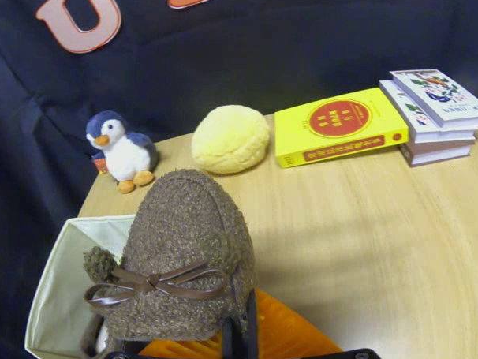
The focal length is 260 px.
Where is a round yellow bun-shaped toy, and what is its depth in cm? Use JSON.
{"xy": [230, 138], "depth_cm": 47.5}
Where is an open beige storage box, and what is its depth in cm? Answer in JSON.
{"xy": [65, 288], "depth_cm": 29.3}
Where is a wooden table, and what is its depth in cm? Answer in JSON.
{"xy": [400, 248], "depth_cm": 32.7}
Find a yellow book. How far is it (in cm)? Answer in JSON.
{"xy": [341, 126], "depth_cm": 47.2}
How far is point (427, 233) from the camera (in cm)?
32.5
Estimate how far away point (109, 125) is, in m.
0.51
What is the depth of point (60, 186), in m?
0.81
